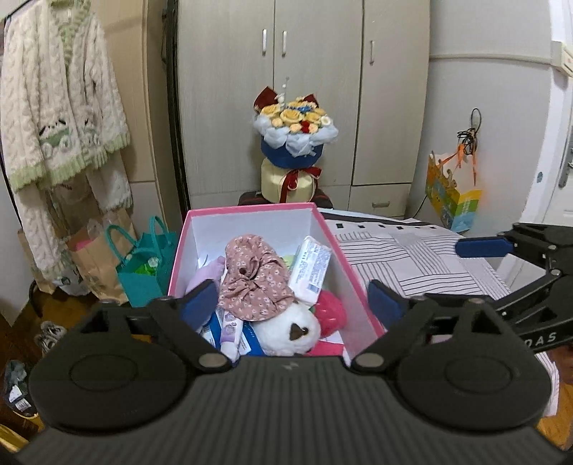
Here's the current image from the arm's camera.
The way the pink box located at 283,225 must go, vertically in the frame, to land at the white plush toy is down.
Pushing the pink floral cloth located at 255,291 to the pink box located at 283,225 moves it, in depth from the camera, farther
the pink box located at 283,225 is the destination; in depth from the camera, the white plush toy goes farther
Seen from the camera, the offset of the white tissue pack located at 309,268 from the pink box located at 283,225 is 1 in to the right, 2 in down and 4 in back.
